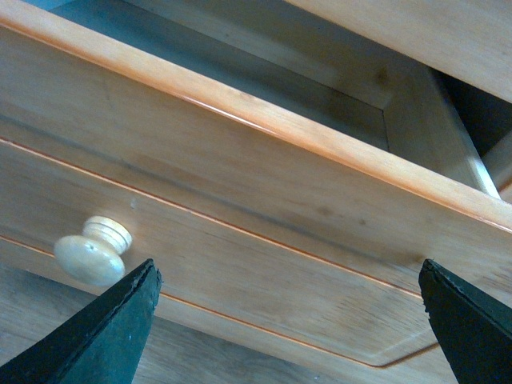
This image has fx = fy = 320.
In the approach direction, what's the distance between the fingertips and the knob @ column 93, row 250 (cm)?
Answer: 1.0 cm
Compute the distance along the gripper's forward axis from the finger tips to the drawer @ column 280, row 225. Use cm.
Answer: 0.5 cm
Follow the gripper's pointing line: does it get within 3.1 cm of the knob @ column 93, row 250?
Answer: Nope
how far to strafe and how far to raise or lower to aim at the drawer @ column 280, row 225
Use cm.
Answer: Left: 0.0 cm, up: 1.3 cm
